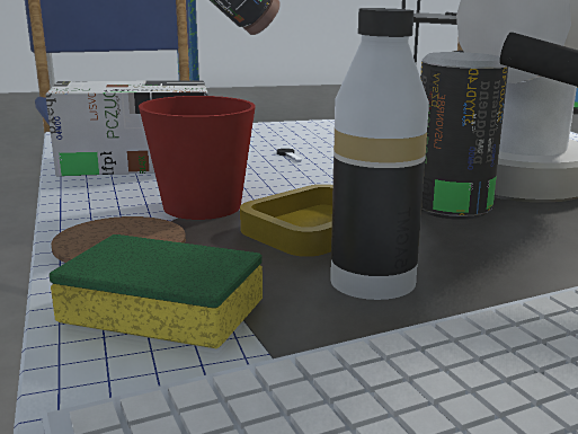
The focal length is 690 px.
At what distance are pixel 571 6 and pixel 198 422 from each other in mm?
426

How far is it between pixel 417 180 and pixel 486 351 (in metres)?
0.113

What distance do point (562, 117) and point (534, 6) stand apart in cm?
10.4

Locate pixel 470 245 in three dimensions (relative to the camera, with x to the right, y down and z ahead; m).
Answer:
(0.129, 0.020, 0.482)

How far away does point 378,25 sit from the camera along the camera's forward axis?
14.25 inches

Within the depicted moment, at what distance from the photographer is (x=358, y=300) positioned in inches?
15.77

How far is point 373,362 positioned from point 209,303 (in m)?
0.087

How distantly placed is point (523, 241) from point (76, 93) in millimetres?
398

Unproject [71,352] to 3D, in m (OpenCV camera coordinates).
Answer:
(-0.107, 0.067, 0.352)

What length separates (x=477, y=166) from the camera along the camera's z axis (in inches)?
20.33

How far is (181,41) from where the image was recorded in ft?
6.606

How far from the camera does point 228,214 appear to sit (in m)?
0.540

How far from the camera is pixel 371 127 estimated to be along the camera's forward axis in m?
0.369

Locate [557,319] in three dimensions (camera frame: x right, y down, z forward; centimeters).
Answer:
(13.6, 5.2, 34.0)

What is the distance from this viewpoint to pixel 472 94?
497 millimetres

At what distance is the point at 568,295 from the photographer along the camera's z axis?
36.6cm

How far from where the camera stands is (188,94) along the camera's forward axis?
0.637 m
